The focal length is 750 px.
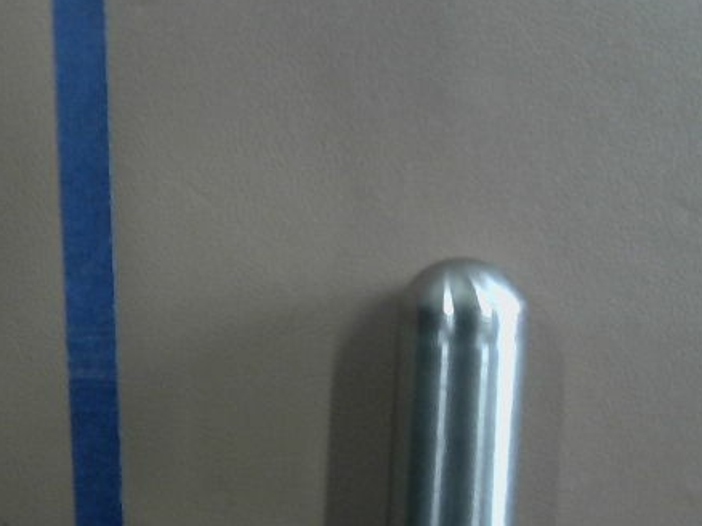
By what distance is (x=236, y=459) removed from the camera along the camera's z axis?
154 mm

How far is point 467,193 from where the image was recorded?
0.148 m

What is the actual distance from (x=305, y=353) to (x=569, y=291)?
0.056m

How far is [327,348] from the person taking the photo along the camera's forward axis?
0.152 m

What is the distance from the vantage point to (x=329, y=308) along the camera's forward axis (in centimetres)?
15.1

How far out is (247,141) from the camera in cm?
14.7

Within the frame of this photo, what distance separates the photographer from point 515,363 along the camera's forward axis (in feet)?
0.468

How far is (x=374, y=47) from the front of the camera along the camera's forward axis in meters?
0.145

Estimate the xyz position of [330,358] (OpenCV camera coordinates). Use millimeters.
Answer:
(-4, 20, 152)

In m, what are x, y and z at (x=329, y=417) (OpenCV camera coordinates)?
(-0.004, 0.032, 0.154)

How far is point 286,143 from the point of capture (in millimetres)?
147

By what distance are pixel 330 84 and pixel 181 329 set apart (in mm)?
57

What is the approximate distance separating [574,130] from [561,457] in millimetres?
68

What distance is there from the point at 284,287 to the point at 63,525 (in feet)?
0.223

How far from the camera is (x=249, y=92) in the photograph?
0.145 m

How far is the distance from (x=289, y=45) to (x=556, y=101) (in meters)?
0.053

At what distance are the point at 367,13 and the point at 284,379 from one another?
7.4 centimetres

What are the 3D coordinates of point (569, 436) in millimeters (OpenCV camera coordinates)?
(46, 37, 155)
